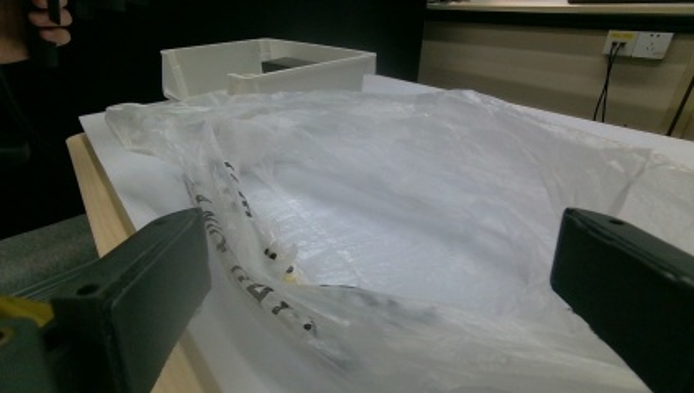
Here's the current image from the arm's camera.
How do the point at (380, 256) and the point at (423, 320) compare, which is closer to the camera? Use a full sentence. Comparing the point at (380, 256) and the point at (423, 320), the smaller distance from the camera belongs to the point at (423, 320).
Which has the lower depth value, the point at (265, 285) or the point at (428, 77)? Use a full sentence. Between the point at (265, 285) and the point at (428, 77), the one more in the foreground is the point at (265, 285).
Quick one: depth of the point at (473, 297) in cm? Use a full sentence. The camera depth at the point at (473, 297) is 20.9 centimetres.
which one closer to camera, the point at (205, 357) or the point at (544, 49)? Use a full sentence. Of the point at (205, 357) and the point at (544, 49), nearest the camera position is the point at (205, 357).
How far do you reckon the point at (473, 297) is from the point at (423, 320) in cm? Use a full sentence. The 3D distance between the point at (473, 297) and the point at (423, 320) comes to 7.4 centimetres.
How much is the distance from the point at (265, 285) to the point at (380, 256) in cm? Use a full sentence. The point at (380, 256) lies at a distance from the point at (265, 285) of about 9.6 centimetres.
